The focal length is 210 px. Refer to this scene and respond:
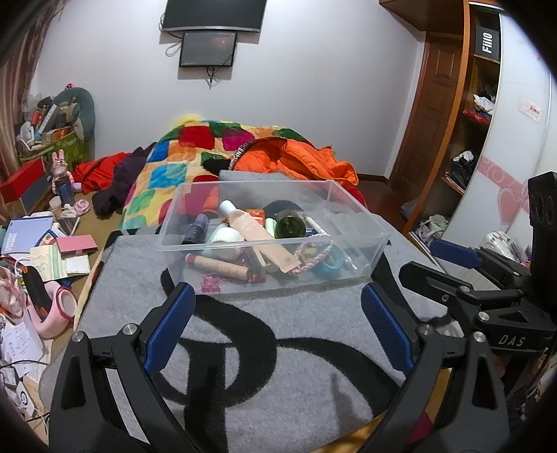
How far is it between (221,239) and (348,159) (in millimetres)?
2217

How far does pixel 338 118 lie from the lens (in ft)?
5.958

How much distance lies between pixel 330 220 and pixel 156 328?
1.105ft

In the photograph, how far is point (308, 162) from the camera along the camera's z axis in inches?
21.78

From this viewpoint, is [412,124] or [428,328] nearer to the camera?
[428,328]

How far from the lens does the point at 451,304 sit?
0.294 feet

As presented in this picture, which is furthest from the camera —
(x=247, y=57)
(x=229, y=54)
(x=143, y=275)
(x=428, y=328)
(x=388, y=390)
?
(x=247, y=57)

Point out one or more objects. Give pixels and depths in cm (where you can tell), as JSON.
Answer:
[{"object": "braided cord", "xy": [313, 260]}, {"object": "open wardrobe", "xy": [466, 139]}, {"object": "cardboard-coloured stick", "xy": [219, 267], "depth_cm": 20.3}, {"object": "blue tape roll", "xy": [331, 262], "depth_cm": 23.9}, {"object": "floor", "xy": [100, 224], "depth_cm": 62.1}, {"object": "orange jacket", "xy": [306, 160], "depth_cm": 55.4}]

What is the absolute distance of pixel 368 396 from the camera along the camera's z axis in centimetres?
13.3

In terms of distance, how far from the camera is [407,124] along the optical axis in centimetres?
190.9

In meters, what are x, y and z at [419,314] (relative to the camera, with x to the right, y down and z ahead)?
(0.187, 0.119, 0.221)

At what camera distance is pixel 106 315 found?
0.164 metres

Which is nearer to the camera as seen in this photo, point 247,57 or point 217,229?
point 217,229

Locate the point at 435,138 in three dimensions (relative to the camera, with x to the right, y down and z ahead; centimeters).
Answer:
(156.2, -86.0, 157.4)

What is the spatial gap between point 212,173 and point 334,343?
62.5cm

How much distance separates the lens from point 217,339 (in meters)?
0.177

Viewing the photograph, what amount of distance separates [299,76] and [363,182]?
55.07 inches

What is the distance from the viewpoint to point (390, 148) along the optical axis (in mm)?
2200
